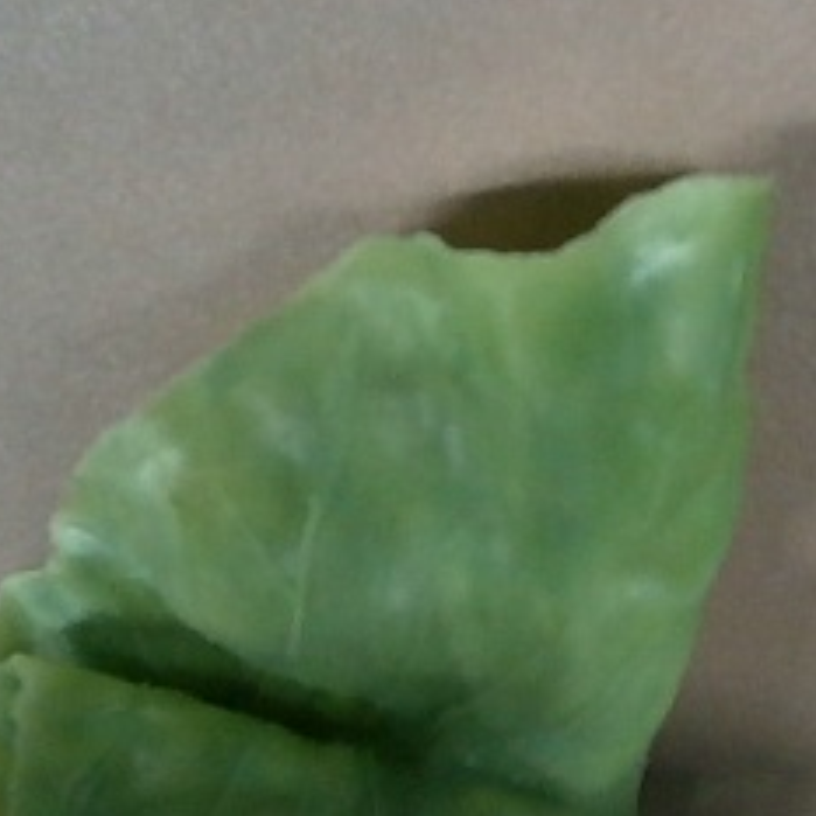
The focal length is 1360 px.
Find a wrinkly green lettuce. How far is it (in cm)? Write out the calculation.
Location: (292, 761)
Edge pixels: (53, 522), (670, 696)
Size in pixels = sqrt((670 - 53)^2 + (696 - 522)^2) = 641 px
Real size: about 6.1 cm
Distance = focal length * real size / size in pixels = 1360 * 6.1 / 641 = 12.9 cm
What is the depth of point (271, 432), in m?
0.117
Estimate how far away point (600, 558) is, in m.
0.117
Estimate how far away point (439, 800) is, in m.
0.136
